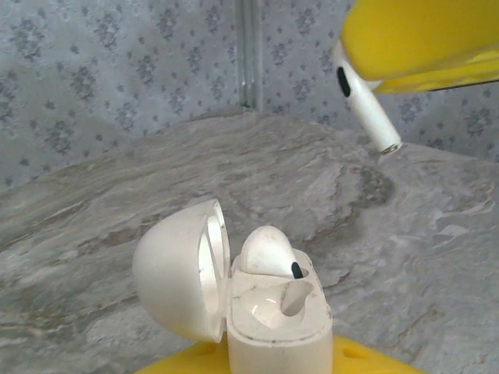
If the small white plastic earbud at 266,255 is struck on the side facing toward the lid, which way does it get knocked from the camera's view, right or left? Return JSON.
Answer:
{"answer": "right"}
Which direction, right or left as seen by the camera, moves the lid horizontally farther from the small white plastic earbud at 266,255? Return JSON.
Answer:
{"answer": "left"}
